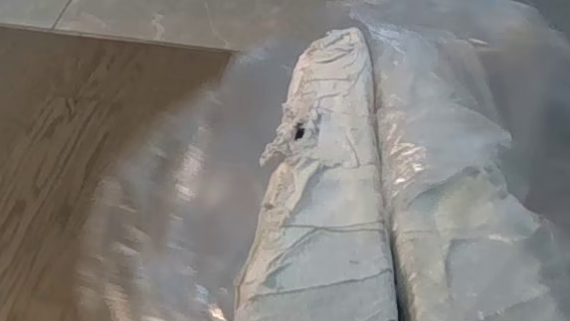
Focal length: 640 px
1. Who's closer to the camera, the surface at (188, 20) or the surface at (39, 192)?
The surface at (39, 192).
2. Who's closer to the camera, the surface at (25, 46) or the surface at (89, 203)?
The surface at (89, 203).
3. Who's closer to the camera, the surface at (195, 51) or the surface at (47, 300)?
The surface at (47, 300).
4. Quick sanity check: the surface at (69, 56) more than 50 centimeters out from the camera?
Yes.
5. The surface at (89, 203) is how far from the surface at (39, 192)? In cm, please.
7.5 centimeters.
